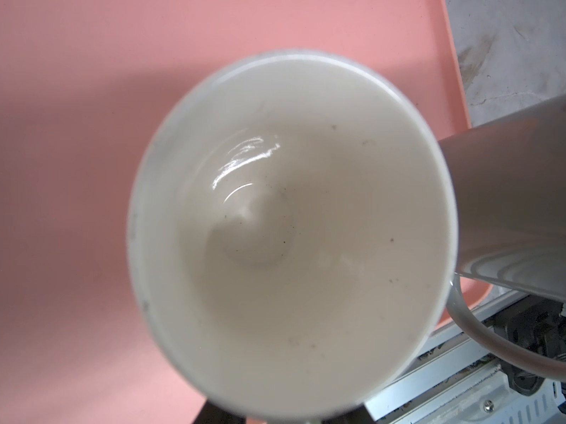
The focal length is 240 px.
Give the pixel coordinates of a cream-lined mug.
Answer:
[288, 220]

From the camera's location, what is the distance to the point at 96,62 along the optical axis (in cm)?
13.6

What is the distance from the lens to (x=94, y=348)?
0.132 meters

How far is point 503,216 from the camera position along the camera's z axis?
9.2 centimetres

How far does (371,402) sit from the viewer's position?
18.1 cm

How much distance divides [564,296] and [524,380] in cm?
18.2

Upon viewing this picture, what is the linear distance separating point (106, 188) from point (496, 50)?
321 mm

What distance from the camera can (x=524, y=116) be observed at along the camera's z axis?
98mm

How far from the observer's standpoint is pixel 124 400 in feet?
0.441

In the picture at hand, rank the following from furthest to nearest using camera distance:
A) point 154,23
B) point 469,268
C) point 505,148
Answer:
point 154,23, point 469,268, point 505,148

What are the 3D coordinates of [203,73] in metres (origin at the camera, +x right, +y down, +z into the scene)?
(-0.049, -0.079, 0.151)

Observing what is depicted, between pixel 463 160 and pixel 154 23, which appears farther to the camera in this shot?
pixel 154 23

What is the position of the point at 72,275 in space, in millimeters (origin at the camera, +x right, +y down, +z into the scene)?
(-117, 33, 130)

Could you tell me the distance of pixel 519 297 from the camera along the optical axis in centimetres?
22.0

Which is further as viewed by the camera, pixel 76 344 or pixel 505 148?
pixel 76 344

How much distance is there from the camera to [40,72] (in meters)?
0.130

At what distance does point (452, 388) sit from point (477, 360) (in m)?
0.035

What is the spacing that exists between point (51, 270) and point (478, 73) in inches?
13.22
